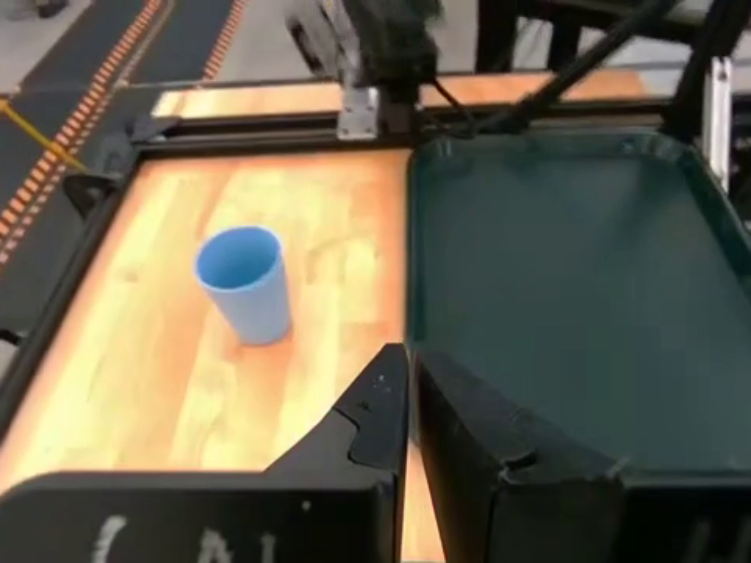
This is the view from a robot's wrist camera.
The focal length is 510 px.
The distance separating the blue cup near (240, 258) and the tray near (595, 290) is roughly 13.8 inches.
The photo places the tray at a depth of 20.1 inches.
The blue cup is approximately 2.6 inches in width.
